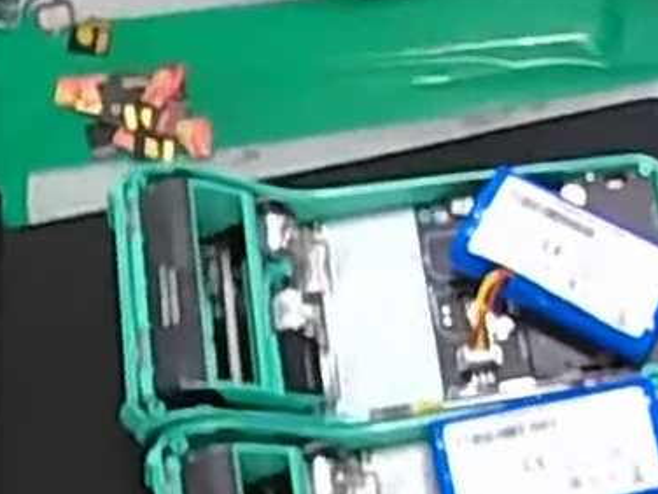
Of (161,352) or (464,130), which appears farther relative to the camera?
(464,130)

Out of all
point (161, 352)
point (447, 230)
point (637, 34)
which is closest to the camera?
point (161, 352)

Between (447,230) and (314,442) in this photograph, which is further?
(447,230)

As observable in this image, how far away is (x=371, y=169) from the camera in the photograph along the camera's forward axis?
41.5 centimetres

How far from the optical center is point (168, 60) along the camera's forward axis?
1.478 feet

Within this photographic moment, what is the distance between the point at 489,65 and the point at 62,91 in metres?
0.15

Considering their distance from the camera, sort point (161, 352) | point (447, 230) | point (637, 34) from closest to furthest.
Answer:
point (161, 352), point (447, 230), point (637, 34)

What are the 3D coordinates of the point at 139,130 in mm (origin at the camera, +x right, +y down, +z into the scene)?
(-66, -41, 440)

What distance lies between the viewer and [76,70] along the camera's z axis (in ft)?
1.49

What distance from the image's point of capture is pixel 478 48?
0.44 metres

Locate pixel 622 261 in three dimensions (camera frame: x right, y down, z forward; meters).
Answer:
(0.086, 0.004, 0.357)

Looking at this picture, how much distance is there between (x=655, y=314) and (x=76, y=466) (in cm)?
18.6

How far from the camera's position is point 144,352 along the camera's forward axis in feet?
1.09

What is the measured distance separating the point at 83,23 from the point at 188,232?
0.15 meters

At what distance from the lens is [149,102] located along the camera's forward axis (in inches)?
17.53

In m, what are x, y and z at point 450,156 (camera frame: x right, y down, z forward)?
(0.042, -0.031, 0.419)

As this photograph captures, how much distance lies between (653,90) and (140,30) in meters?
0.19

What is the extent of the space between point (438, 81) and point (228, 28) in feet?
0.26

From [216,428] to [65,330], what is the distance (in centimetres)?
10.3

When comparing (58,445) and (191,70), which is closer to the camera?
(58,445)

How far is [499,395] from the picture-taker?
0.36 m

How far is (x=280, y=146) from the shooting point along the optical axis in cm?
43.6

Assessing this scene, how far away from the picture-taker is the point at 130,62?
0.45 meters
